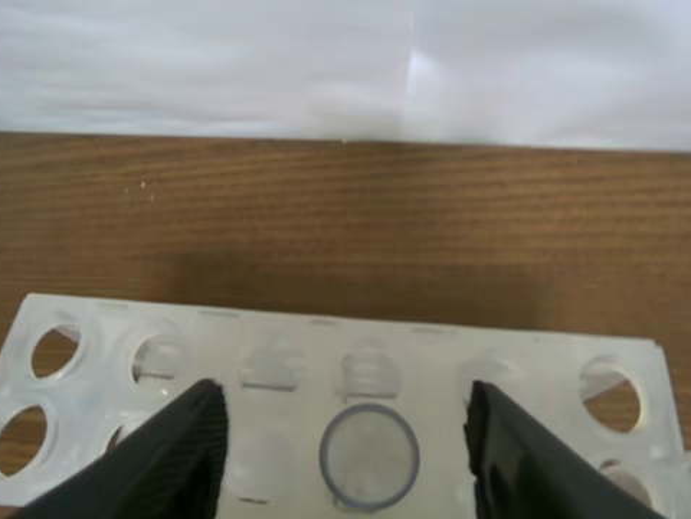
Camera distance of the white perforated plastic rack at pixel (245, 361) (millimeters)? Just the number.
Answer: 129
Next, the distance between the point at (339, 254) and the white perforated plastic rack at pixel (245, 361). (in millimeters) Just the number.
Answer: 124
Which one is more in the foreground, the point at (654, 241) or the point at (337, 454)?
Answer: point at (337, 454)
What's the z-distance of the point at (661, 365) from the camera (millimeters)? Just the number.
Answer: 123
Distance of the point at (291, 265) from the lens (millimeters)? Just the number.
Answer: 245
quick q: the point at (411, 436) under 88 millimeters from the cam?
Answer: No.
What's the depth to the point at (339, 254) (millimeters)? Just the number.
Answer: 247
